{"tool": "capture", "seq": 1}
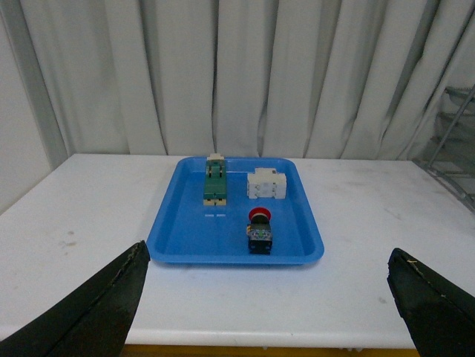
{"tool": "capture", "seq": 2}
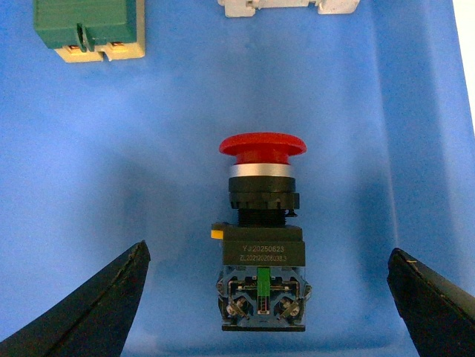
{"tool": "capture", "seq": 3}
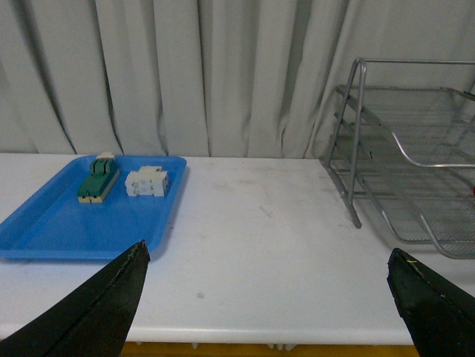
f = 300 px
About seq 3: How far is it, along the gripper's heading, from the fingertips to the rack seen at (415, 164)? 27.9cm.
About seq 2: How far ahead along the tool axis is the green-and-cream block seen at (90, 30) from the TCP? 7.4cm.
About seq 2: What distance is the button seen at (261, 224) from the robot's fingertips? 1.8cm.
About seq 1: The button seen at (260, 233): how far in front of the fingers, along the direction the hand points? 27.8cm.
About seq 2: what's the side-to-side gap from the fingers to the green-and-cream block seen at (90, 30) 7.6cm to the left.
